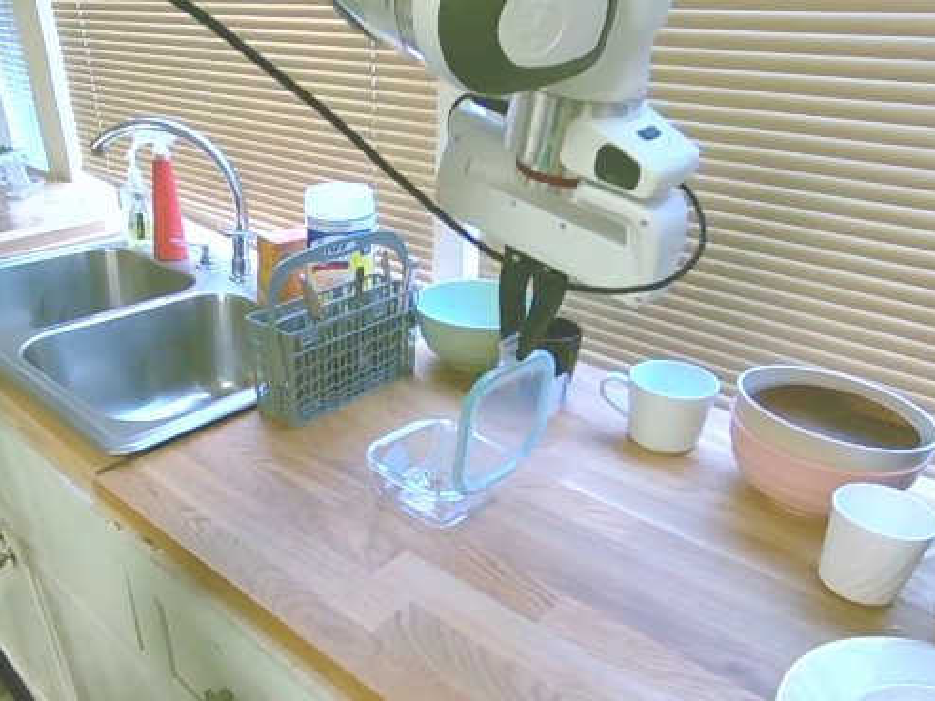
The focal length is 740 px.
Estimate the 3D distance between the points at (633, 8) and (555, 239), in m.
0.153
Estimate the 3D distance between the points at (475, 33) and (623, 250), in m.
0.183
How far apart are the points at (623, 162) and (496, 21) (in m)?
0.128
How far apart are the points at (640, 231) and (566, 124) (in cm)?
8.3
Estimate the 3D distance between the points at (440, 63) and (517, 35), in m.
0.045
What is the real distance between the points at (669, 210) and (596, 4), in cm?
13.3
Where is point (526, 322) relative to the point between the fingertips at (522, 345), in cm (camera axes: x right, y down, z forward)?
-0.2, -1.5, -3.0
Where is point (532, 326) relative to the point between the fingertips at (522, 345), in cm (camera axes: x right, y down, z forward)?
0.2, -1.2, -3.2
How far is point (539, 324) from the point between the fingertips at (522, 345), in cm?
3.7
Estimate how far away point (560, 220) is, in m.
0.520
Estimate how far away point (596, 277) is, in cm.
52.0
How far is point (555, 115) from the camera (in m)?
0.461
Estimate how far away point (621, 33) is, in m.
0.427
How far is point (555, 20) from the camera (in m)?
0.384
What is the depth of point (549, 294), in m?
0.564
